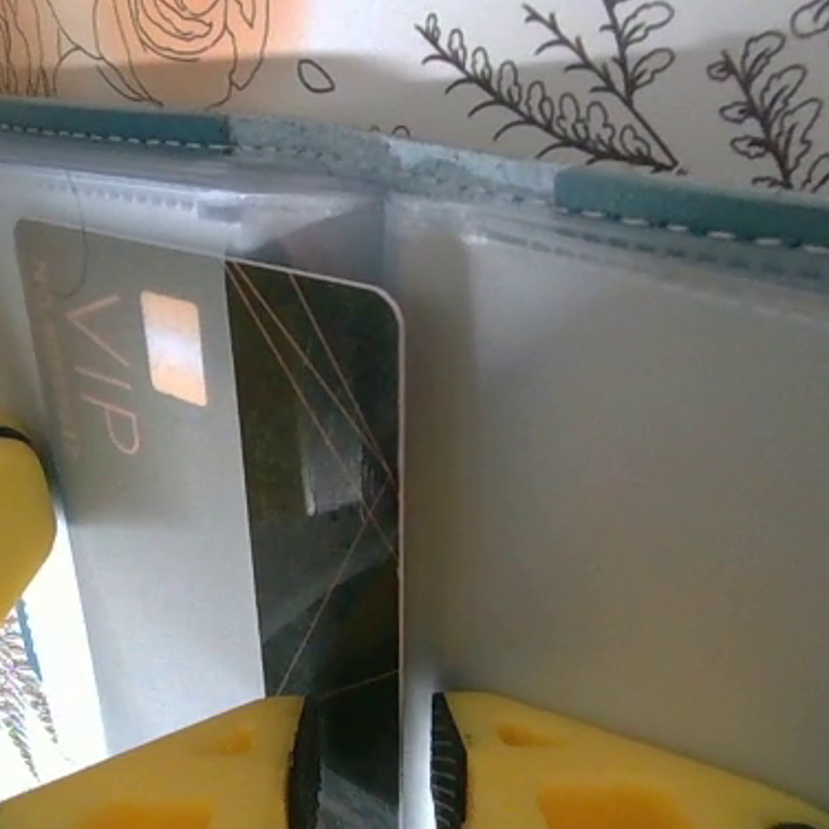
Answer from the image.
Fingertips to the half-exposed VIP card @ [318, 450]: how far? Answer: About 1.3 inches straight-line.
